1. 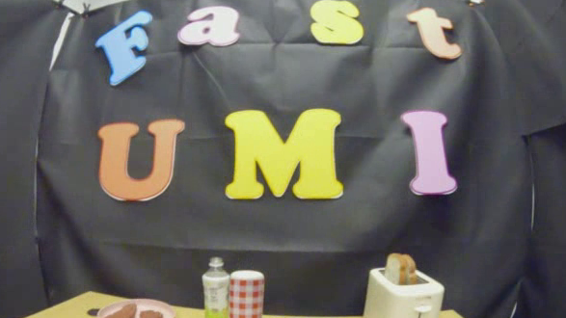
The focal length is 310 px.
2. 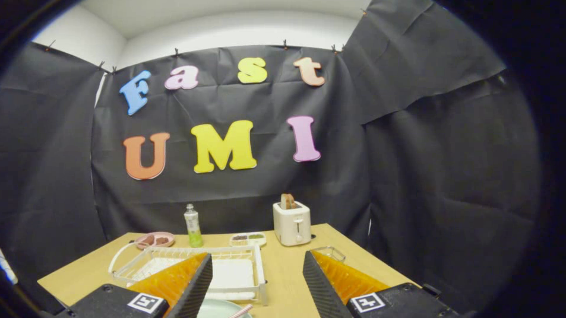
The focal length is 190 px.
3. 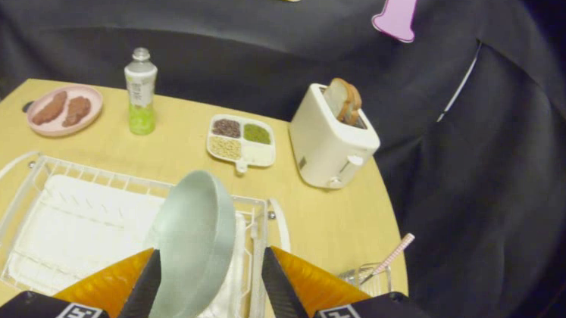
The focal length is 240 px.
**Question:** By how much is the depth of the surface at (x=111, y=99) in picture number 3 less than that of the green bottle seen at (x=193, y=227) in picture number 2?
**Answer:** 15.1 centimetres.

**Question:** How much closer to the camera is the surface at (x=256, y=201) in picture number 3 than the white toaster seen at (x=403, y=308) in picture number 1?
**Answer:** 12.9 centimetres.

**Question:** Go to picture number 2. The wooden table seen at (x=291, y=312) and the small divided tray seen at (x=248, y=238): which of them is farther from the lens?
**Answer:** The small divided tray.

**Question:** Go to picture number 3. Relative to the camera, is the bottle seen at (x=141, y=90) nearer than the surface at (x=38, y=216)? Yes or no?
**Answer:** No.

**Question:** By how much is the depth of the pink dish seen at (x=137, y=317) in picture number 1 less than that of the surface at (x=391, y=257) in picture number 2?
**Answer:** 16.7 centimetres.

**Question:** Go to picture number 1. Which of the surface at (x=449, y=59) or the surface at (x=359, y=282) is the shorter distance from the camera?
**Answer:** The surface at (x=359, y=282).

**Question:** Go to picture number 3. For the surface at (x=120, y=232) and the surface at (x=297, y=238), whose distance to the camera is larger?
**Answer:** The surface at (x=297, y=238).

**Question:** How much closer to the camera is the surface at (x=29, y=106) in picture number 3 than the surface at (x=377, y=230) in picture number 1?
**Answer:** 49.1 centimetres.

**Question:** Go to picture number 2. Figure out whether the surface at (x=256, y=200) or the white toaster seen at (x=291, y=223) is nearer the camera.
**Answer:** The white toaster seen at (x=291, y=223).

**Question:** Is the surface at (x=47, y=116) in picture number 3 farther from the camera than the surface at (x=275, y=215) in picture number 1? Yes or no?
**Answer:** No.

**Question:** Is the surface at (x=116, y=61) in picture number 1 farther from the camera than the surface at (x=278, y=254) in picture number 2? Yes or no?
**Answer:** Yes.

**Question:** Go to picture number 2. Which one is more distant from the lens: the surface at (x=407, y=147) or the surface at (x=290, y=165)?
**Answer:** The surface at (x=290, y=165).

